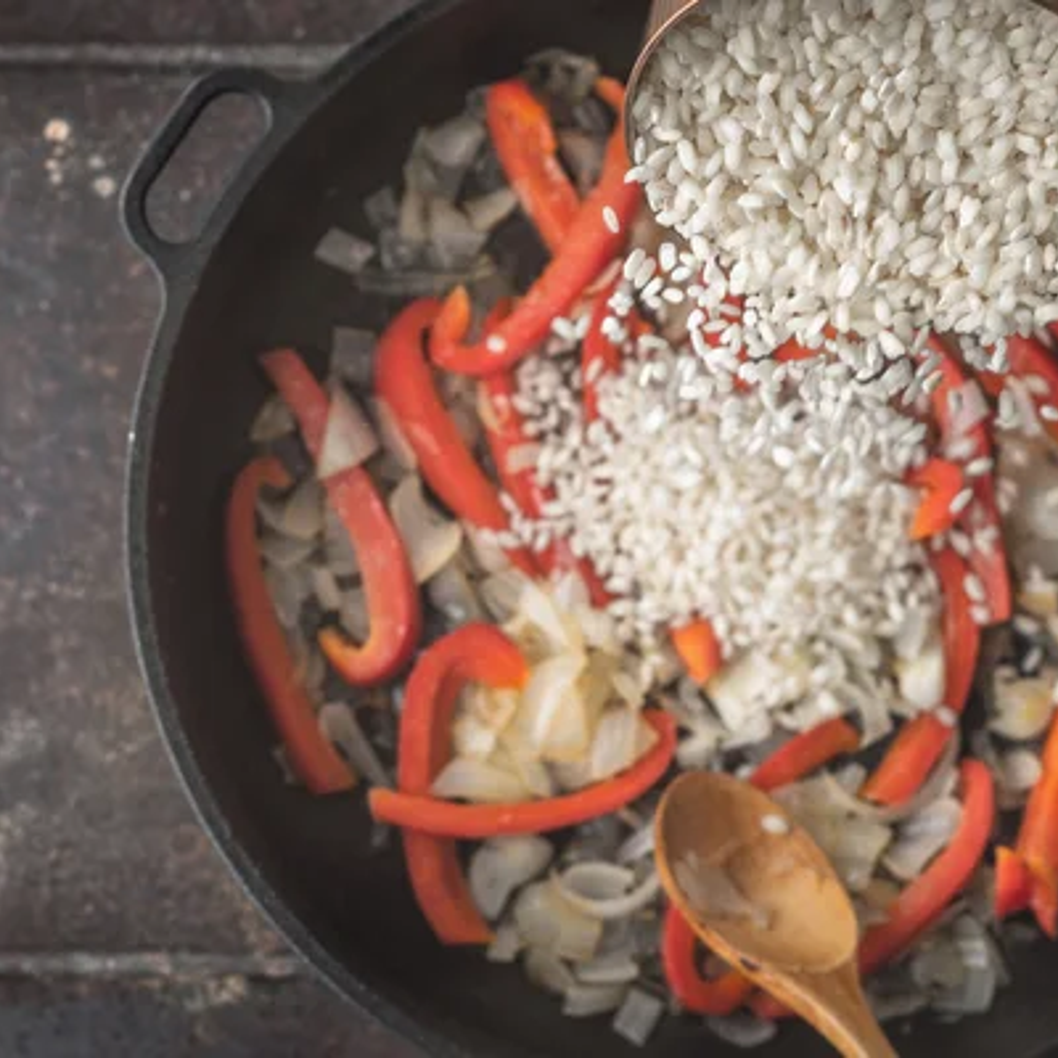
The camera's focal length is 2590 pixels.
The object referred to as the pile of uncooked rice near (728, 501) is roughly 114 mm long.
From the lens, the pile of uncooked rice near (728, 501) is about 665 mm away.
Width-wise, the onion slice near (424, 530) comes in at 15 mm.
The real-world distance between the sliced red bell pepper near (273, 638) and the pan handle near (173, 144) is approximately 133 mm.
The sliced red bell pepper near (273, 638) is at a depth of 685 mm.
